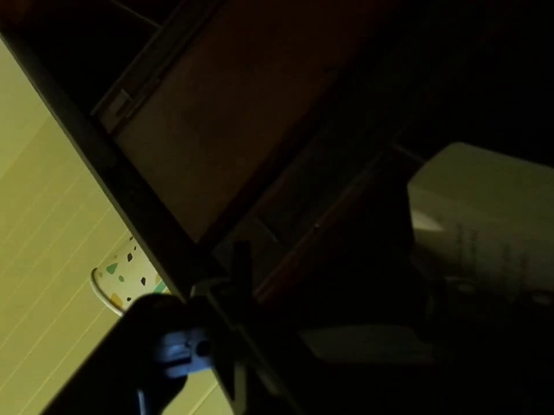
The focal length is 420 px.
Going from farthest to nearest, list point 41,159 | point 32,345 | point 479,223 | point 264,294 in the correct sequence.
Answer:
point 41,159 > point 32,345 > point 264,294 > point 479,223

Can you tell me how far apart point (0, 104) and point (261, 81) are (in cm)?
101.6

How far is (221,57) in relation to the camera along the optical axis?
11.12 inches

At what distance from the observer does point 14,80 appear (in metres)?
0.99

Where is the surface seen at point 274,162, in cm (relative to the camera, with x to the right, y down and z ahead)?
(-0.1, -2.3, 21.4)

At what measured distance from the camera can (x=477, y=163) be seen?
0.13 metres

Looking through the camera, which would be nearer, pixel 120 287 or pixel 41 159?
pixel 120 287

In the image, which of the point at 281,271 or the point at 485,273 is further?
the point at 281,271

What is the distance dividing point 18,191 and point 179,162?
934 millimetres

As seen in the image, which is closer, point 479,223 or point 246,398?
point 246,398

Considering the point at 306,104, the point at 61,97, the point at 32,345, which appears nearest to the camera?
the point at 306,104

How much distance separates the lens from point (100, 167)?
27.9cm

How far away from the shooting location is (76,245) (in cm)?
77.7

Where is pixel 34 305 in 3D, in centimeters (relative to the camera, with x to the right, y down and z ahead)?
(-45.7, 18.5, 76.8)

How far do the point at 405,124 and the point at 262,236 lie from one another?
3.16 inches

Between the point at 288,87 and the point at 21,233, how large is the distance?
2.935 ft

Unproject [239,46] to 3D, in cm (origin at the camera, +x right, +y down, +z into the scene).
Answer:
(-2.5, -10.5, 27.6)

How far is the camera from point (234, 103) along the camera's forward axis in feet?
0.82

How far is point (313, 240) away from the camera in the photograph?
186mm

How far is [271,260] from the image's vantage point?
190mm

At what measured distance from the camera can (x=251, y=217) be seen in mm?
208

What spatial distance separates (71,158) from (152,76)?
704 mm

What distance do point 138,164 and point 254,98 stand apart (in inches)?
3.63
